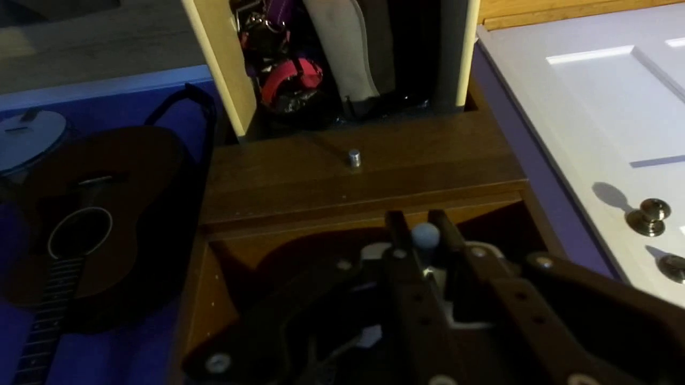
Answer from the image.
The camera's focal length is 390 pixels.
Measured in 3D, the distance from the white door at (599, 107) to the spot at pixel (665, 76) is 25.8 cm.
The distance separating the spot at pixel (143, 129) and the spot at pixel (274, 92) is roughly 54.7 cm.
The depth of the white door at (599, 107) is 110.7 cm.
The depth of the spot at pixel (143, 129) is 96.2 cm.
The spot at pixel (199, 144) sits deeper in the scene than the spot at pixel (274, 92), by 50.8 cm.
